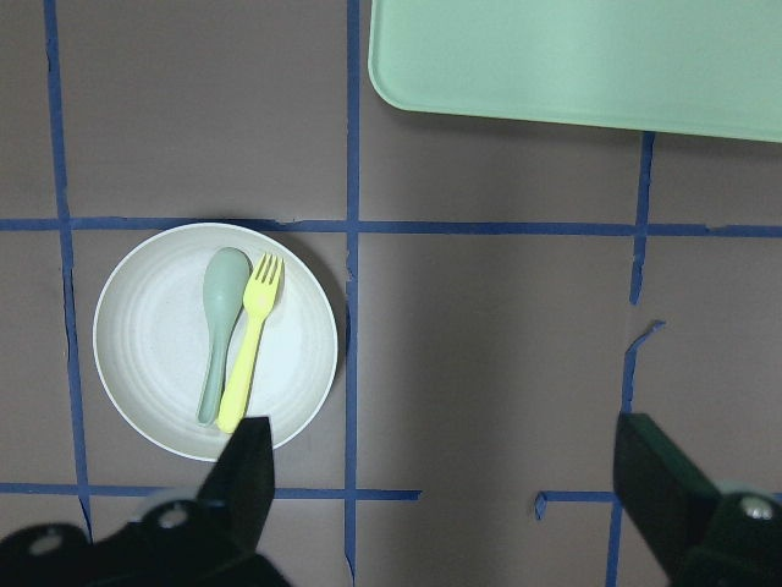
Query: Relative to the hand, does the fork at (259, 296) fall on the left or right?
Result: That's left.
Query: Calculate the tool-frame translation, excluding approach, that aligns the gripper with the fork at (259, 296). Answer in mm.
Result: Go 133 mm left and 28 mm down.
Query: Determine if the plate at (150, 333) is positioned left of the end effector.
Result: yes
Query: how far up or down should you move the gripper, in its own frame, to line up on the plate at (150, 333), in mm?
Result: It's 62 mm down in the gripper's frame.
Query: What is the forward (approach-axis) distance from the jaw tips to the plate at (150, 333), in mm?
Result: I'd say 312 mm.
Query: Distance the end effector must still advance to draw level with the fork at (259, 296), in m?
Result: Roughly 0.303 m.
